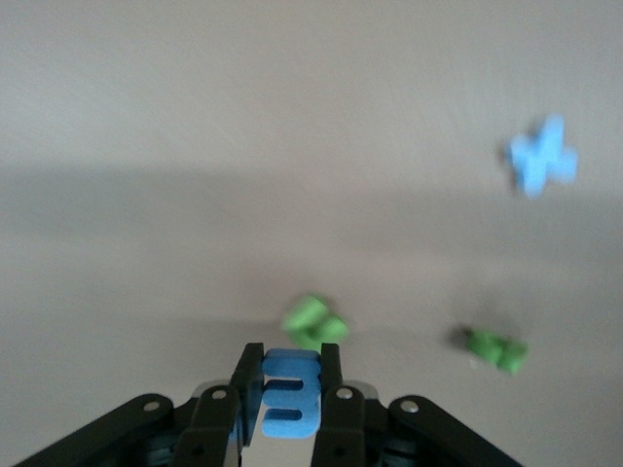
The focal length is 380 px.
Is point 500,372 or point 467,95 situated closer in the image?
point 467,95

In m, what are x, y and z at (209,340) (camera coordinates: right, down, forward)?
(-0.051, 0.050, 0.184)

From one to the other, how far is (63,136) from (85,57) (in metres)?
0.035

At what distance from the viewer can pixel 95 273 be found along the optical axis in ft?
0.582

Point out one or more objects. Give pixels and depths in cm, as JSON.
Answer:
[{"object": "blue letter", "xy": [291, 394], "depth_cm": 15.1}, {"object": "green letter", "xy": [313, 321], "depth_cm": 17.9}]

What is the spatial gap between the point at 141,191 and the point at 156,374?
9.1 cm

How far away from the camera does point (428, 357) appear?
0.610ft

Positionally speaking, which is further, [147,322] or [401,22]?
[147,322]

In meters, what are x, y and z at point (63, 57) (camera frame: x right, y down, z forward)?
(-0.107, -0.077, 0.159)

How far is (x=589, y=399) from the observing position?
7.48 inches

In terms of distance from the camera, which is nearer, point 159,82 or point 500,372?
point 159,82

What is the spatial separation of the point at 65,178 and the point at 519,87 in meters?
0.205

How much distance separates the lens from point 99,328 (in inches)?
7.18

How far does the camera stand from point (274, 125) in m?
0.165

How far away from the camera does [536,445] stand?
19.5 centimetres

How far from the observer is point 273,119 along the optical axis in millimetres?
165

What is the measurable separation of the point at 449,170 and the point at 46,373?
0.716ft

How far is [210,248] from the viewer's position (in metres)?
0.175
